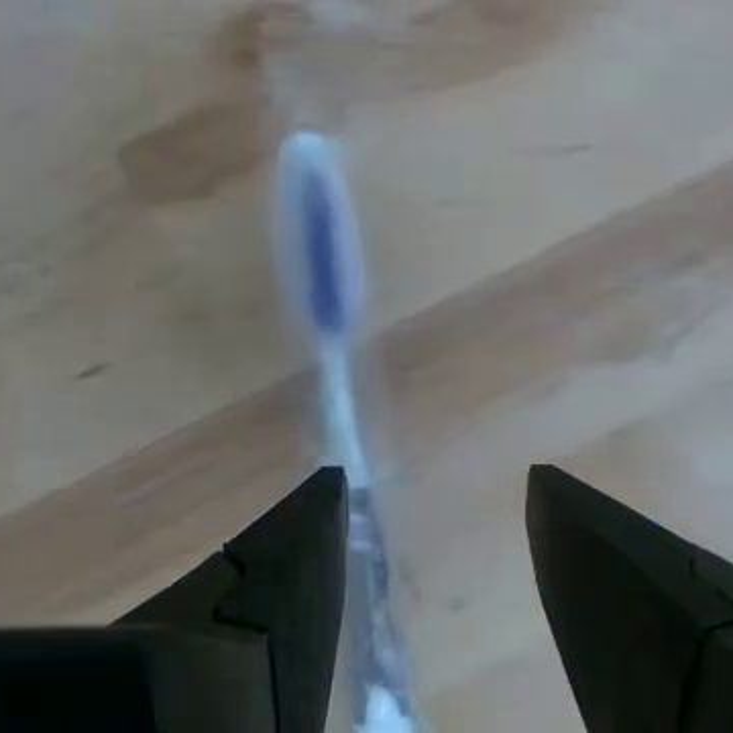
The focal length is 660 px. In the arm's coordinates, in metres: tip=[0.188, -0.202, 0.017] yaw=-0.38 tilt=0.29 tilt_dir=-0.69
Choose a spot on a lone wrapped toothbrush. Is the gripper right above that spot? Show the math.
Lone wrapped toothbrush: at (324, 306)
Where the gripper would land: (390, 421)
Offset right in the picture ≈ -0.012 m
Offset up in the picture ≈ 0.024 m
Picture right, in the arm's axes = (cos(yaw), sin(yaw)) = (cos(-0.38), sin(-0.38)) = (0.929, -0.371)
Picture up, in the arm's axes = (-sin(yaw), cos(yaw)) = (0.371, 0.929)
Move = offset right · picture right + offset up · picture up = -0.012 · (0.929, -0.371) + 0.024 · (0.371, 0.929) = (-0.002, 0.027) m
Target = tip + move = (0.188, -0.202) + (-0.002, 0.027) = (0.186, -0.175) m
Distance to move = √((-0.002)² + 0.027²) = 0.027 m
Lined up (within 0.02 m)? 0.027 ≥ 0.02, so no
